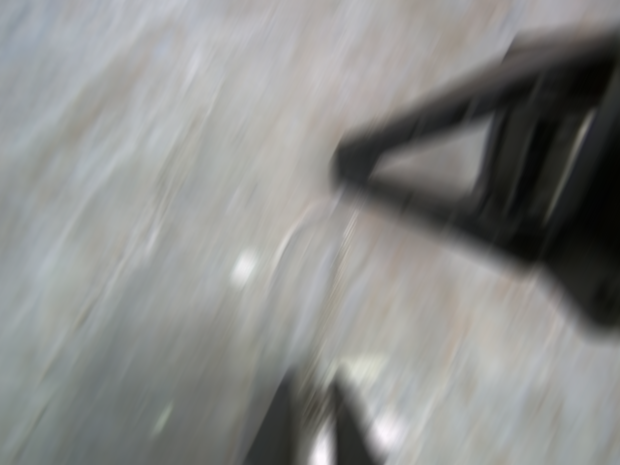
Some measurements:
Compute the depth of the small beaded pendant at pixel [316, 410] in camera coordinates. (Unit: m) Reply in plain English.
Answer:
The depth of the small beaded pendant at pixel [316, 410] is 0.098 m.
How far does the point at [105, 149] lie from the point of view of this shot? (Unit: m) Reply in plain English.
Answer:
In this image, the depth of the point at [105, 149] is roughly 0.098 m.
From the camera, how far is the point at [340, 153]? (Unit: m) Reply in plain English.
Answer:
The range from the camera to the point at [340, 153] is 0.100 m.
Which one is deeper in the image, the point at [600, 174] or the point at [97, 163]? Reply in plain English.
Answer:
Between the point at [97, 163] and the point at [600, 174], the greater distance from the camera belongs to the point at [97, 163].
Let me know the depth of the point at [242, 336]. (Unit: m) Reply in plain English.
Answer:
The depth of the point at [242, 336] is 0.097 m.
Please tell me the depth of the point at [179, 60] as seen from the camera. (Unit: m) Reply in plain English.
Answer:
The point at [179, 60] sits 0.116 m from the camera.
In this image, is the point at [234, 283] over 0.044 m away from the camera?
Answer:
Yes
